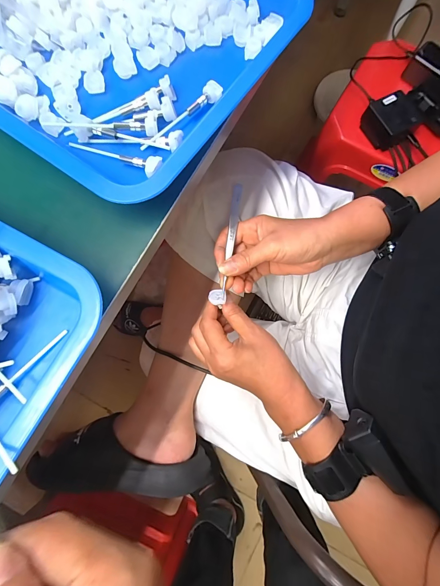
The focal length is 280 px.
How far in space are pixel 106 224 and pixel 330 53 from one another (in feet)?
4.93

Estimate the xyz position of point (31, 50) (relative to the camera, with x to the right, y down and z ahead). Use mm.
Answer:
(-172, -223, 252)

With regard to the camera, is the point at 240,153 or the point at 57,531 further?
the point at 240,153

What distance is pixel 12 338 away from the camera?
21.7 cm

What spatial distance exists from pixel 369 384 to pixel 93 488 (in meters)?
0.39

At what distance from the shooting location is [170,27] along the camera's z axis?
0.25 metres

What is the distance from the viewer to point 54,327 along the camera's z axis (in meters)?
0.22

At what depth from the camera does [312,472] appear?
0.887 ft

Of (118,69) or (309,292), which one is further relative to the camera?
(309,292)

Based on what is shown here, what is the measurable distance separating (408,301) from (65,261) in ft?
0.88

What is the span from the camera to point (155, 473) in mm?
404

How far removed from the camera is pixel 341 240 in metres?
0.29

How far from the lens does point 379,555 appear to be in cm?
25.3

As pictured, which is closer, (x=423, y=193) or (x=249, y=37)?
(x=249, y=37)

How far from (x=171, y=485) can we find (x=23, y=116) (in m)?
0.45

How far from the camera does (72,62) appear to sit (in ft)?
0.82

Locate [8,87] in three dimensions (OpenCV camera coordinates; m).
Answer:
(-0.177, -0.175, 0.235)

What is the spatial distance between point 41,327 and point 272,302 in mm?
339

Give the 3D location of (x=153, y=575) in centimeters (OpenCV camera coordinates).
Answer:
(-2.4, 10.5, 11.3)

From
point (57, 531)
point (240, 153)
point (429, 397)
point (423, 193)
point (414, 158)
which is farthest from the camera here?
point (414, 158)

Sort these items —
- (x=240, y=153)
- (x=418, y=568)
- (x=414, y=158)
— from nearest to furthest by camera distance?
(x=418, y=568) < (x=240, y=153) < (x=414, y=158)

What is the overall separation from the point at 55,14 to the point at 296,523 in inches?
23.88

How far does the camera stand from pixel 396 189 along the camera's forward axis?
29.7cm
